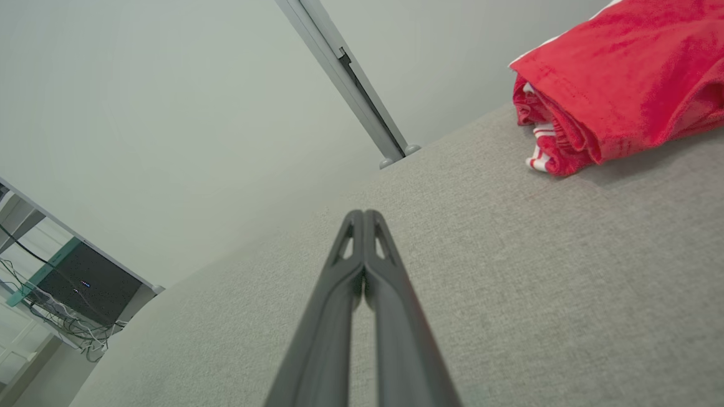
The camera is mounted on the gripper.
Question: Depth-wise, the spot at pixel (614, 118) or the spot at pixel (226, 169): which comes first?
Answer: the spot at pixel (614, 118)

Question: For this photo, is the spot at pixel (164, 187) or the spot at pixel (476, 258) closer to the camera?
Answer: the spot at pixel (476, 258)

Question: Checking: how far is the spot at pixel (95, 134) from my camera right now? I need it in millimeters.
Answer: 757mm

Question: Please compare the spot at pixel (165, 81) and the spot at pixel (583, 335) and say which is nearer to the camera.
Answer: the spot at pixel (583, 335)

Question: In three-dimensional space, how far apart are the spot at pixel (165, 81) and the spot at pixel (95, 134)? I need it in millimeters.
Answer: 273mm

Question: distance from the spot at pixel (226, 169) to the spot at pixel (583, 335)? I need it in millimeters.
Answer: 805mm

Question: Distance, the spot at pixel (476, 258) to the spot at pixel (164, 187)? I need it in millimeters.
Answer: 886mm

